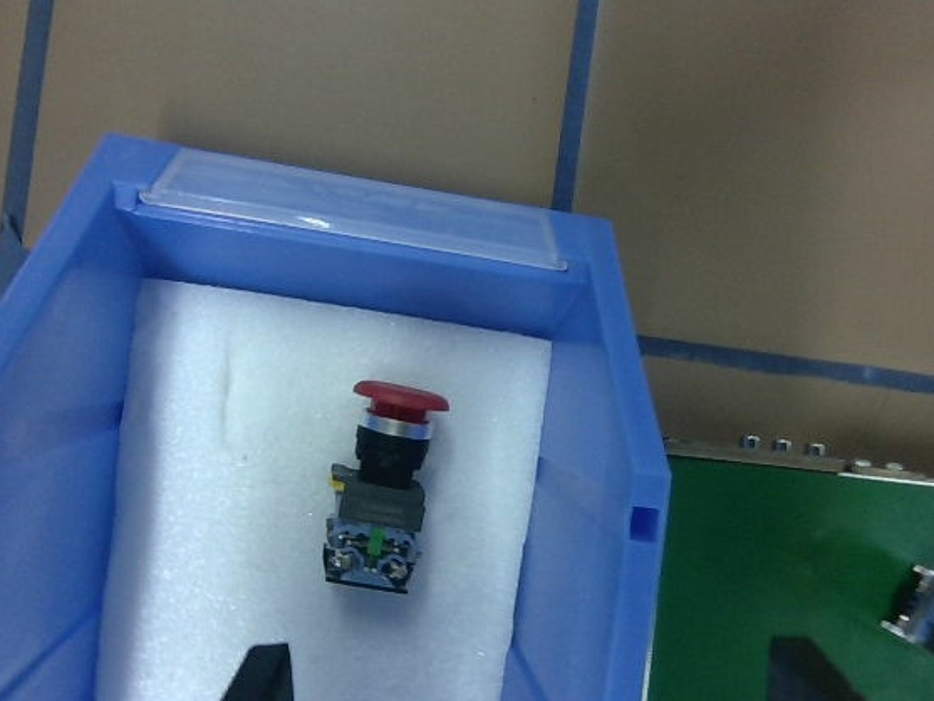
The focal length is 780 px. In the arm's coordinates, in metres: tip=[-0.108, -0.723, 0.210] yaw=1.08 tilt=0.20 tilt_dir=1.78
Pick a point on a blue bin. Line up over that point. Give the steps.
Blue bin: pixel (25, 462)
Where the gripper would land: (433, 524)
Offset right in the picture ≈ -0.133 m
Offset up in the picture ≈ 0.037 m
Picture right, in the arm's axes = (cos(yaw), sin(yaw)) = (cos(1.08), sin(1.08)) = (0.471, 0.882)
Picture up, in the arm's axes = (-sin(yaw), cos(yaw)) = (-0.882, 0.471)
Move = offset right × picture right + offset up × picture up = -0.133 × (0.471, 0.882) + 0.037 × (-0.882, 0.471) = (-0.095, -0.100) m
New position = tip + move = (-0.108, -0.723) + (-0.095, -0.100) = (-0.203, -0.823) m
Distance to move = √((-0.095)² + (-0.100)²) = 0.138 m
Lined up already (within 0.02 m)? 0.138 ≥ 0.02, so no
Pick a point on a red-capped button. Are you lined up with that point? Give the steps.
Red-capped button: pixel (398, 403)
Where the gripper would land: (433, 524)
Offset right in the picture ≈ -0.017 m
Offset up in the picture ≈ 0.052 m
Picture right, in the arm's axes = (cos(yaw), sin(yaw)) = (cos(1.08), sin(1.08)) = (0.471, 0.882)
Picture up, in the arm's axes = (-sin(yaw), cos(yaw)) = (-0.882, 0.471)
Move = offset right × picture right + offset up × picture up = -0.017 × (0.471, 0.882) + 0.052 × (-0.882, 0.471) = (-0.054, 0.009) m
New position = tip + move = (-0.108, -0.723) + (-0.054, 0.009) = (-0.162, -0.714) m
Distance to move = √((-0.054)² + 0.009²) = 0.055 m
Lined up (within 0.02 m)? 0.055 ≥ 0.02, so no
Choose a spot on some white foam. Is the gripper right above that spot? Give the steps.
White foam: pixel (242, 408)
Where the gripper would land: (433, 524)
Offset right in the picture ≈ -0.078 m
Offset up in the picture ≈ 0.051 m
Picture right, in the arm's axes = (cos(yaw), sin(yaw)) = (cos(1.08), sin(1.08)) = (0.471, 0.882)
Picture up, in the arm's axes = (-sin(yaw), cos(yaw)) = (-0.882, 0.471)
Move = offset right × picture right + offset up × picture up = -0.078 × (0.471, 0.882) + 0.051 × (-0.882, 0.471) = (-0.082, -0.045) m
New position = tip + move = (-0.108, -0.723) + (-0.082, -0.045) = (-0.190, -0.768) m
Distance to move = √((-0.082)² + (-0.045)²) = 0.094 m
Lined up (within 0.02 m)? 0.094 ≥ 0.02, so no
